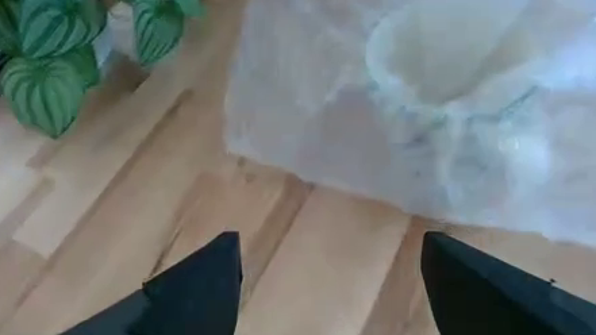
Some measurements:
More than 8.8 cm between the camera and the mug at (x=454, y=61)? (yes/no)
Yes
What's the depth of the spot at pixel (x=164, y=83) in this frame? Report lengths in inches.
15.4 in
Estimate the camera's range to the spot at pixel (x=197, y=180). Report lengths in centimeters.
32.6 cm
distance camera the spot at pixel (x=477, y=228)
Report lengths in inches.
10.5 in
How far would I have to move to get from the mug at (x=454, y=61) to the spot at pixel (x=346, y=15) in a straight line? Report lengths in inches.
2.4 in
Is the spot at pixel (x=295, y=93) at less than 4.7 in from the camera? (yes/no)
No
